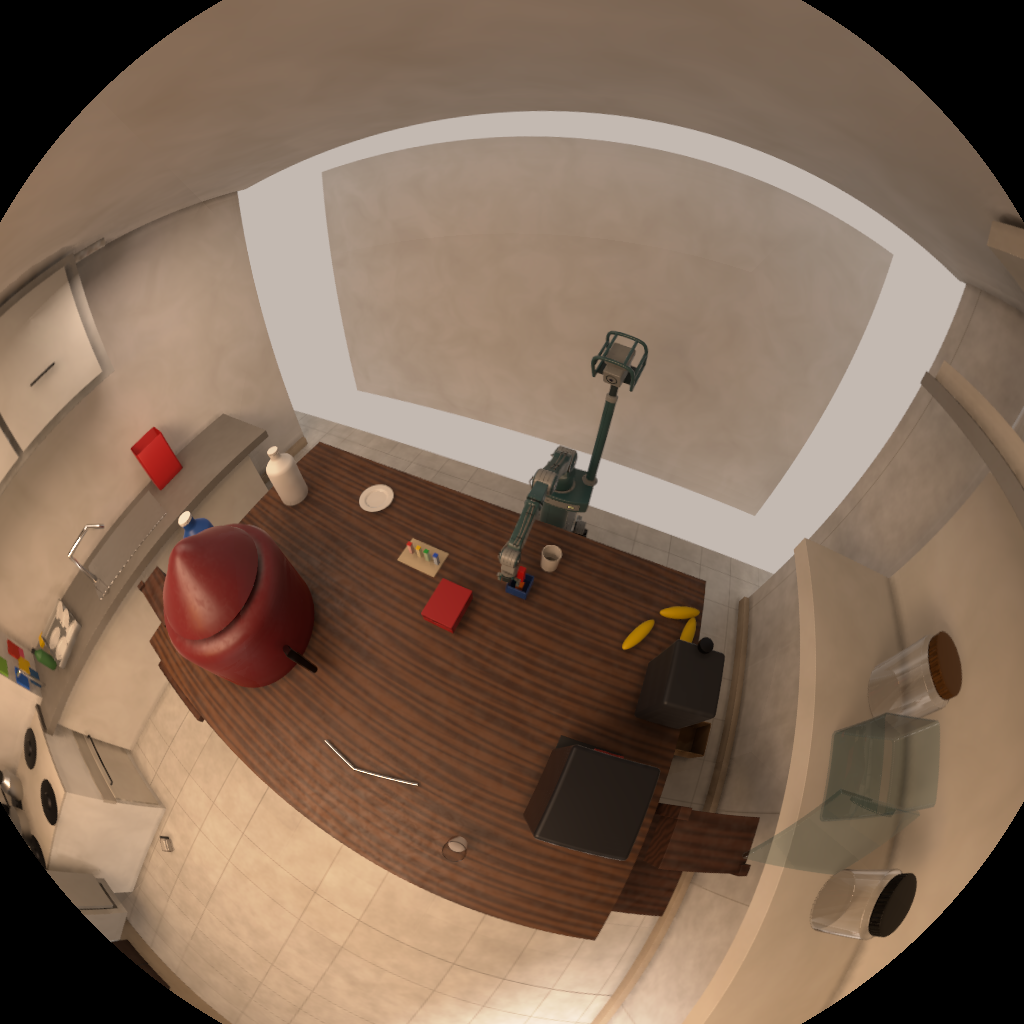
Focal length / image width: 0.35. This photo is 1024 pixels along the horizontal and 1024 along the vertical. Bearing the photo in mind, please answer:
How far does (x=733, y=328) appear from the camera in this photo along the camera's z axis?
6.427 ft

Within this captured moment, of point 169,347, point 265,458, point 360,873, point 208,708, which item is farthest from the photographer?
point 265,458

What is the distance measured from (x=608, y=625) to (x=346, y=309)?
3.917 meters

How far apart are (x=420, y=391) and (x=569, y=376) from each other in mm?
1710

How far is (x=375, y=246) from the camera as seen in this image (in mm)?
2501

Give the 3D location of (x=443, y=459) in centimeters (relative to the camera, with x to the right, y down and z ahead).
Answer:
(-63.8, -48.9, 324.0)

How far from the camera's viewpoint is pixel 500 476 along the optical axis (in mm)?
3124

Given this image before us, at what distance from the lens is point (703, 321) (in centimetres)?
203.7

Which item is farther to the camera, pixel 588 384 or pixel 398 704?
pixel 588 384

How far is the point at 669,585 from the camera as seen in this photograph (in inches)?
62.85

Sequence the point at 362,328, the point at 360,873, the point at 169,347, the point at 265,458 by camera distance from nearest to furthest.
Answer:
the point at 360,873 → the point at 169,347 → the point at 265,458 → the point at 362,328

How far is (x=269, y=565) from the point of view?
1.132m

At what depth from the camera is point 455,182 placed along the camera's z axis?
1.877 m

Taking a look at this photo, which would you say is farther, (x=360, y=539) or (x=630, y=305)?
(x=630, y=305)

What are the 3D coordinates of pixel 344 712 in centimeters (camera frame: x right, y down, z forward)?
(-66.8, 80.0, 114.9)

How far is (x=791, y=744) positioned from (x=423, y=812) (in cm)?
173.2

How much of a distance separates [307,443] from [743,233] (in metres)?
4.312

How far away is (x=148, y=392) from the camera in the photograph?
1.507 metres

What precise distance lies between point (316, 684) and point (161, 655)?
41.56 inches

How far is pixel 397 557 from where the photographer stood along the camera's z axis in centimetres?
163.9

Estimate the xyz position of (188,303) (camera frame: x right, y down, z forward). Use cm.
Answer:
(-242.2, -156.1, 152.0)

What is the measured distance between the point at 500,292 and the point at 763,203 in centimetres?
214.0

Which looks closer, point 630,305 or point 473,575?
point 473,575
